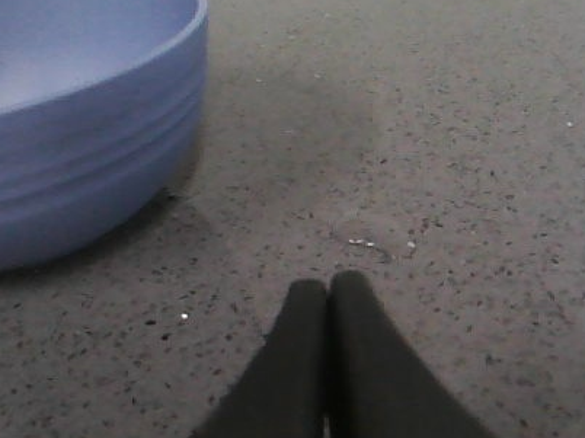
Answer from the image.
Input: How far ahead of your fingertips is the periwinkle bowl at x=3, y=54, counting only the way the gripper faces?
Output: around 21.2 cm
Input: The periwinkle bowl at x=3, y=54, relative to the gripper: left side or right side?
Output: left
